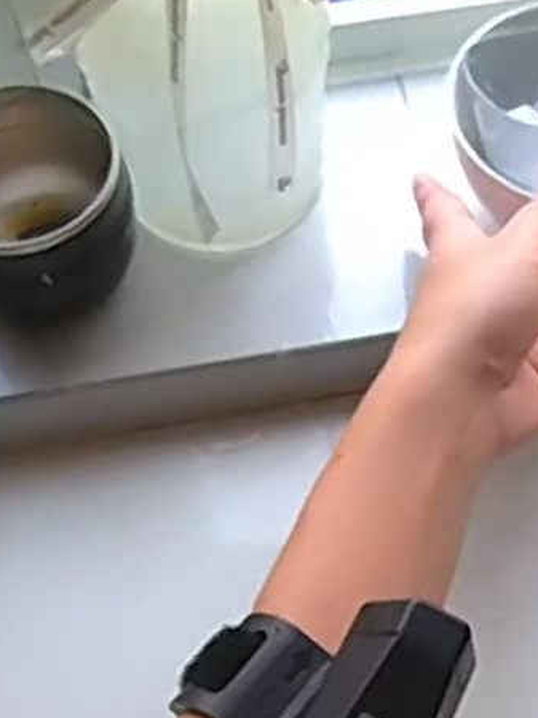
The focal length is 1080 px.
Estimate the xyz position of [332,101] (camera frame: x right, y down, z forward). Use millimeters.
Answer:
(32, -124, 561)

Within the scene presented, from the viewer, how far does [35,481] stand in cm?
52.5

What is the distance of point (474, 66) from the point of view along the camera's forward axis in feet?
1.547

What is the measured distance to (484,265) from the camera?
1.216 feet

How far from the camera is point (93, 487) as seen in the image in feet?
1.729

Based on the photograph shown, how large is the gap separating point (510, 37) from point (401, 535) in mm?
249

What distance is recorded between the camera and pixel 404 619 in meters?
0.252

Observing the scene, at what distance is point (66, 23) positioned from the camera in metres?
0.376

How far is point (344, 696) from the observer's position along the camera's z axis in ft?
0.813

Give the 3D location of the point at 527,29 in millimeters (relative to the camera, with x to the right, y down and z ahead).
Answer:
(109, -135, 477)

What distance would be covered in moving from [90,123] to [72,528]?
0.612ft

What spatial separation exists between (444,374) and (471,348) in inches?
0.54

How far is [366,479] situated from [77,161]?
0.712ft

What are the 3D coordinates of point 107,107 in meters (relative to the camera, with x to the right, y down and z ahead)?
(-0.064, -0.098, 0.461)

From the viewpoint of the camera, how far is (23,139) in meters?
0.461

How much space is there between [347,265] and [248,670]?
1.045ft

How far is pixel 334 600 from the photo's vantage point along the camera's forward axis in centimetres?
30.2

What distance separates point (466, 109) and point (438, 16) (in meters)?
0.102
